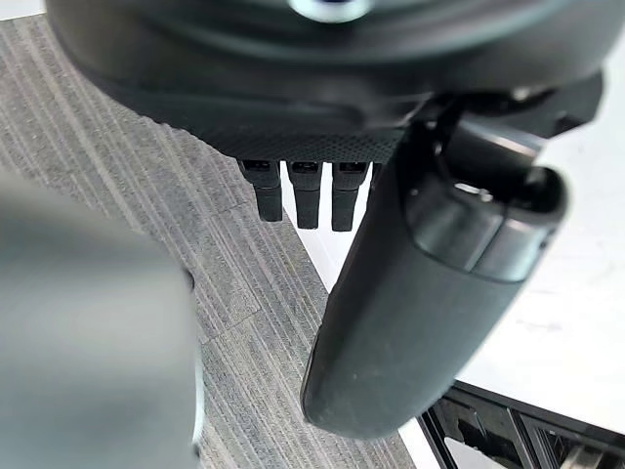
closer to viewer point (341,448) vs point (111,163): point (111,163)
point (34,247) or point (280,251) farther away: point (280,251)
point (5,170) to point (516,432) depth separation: 7.9 cm
